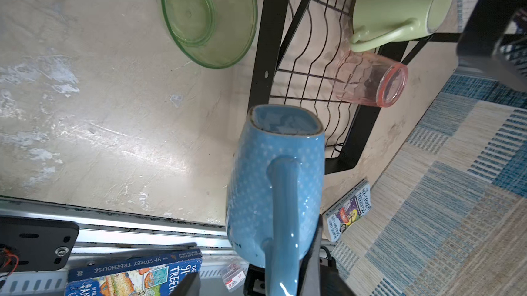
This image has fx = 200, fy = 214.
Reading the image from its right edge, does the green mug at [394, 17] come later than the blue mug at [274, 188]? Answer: no
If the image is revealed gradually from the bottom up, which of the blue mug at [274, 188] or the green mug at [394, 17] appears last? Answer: the green mug
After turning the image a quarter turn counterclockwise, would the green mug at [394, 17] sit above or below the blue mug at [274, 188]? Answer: above
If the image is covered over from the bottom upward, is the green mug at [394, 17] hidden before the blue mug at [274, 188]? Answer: no
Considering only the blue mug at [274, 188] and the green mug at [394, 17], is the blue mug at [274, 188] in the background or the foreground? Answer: the foreground
